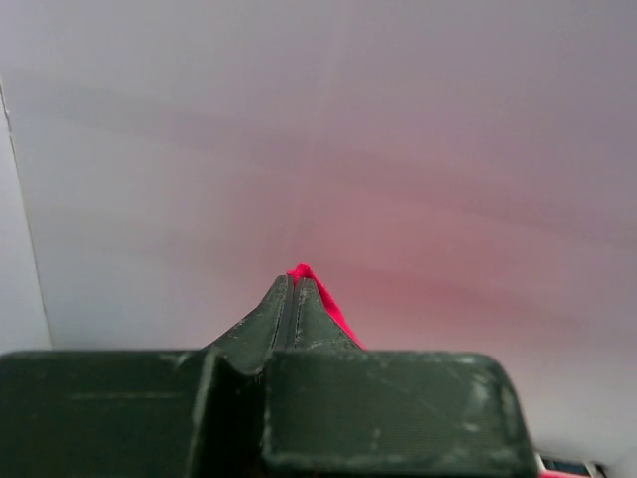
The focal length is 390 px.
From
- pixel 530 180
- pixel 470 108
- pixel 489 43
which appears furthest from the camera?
pixel 530 180

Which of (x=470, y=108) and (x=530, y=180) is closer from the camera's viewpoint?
(x=470, y=108)

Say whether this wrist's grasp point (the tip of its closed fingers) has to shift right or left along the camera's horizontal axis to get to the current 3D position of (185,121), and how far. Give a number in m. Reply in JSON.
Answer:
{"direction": "left", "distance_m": 0.158}

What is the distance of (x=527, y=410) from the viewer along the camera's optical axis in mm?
801

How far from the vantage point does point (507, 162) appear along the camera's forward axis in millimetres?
520

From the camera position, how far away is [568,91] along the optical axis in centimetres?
46.6

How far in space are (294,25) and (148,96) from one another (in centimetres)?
20.2

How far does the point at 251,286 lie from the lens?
0.657 meters

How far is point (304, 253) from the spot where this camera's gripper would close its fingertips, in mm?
472

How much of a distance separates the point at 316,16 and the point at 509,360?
0.668 m

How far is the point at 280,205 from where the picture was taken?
1.879 feet

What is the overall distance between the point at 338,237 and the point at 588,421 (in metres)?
0.679

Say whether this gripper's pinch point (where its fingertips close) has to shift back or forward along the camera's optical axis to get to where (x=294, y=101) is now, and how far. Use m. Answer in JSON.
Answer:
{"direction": "forward", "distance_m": 0.341}

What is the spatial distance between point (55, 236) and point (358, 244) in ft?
1.526

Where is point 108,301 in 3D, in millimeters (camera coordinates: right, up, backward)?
(-345, -100, -663)

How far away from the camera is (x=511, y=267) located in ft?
2.012

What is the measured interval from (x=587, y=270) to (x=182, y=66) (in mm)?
656

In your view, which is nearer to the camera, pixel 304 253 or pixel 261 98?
pixel 261 98

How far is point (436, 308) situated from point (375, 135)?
32.5 centimetres

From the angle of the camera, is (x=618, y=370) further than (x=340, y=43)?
Yes

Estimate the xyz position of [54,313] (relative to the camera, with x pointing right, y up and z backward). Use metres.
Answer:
(-0.446, -0.122, -0.671)

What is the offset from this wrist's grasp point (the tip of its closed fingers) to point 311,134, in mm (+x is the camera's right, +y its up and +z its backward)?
(5, 158, -364)

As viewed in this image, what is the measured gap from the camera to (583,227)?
22.24 inches

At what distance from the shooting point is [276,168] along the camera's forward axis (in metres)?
0.541

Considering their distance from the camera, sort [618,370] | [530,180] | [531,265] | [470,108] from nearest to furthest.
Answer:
[470,108], [530,180], [531,265], [618,370]

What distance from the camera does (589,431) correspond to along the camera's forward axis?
81.4cm

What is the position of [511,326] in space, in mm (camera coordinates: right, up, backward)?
(351, -146, -680)
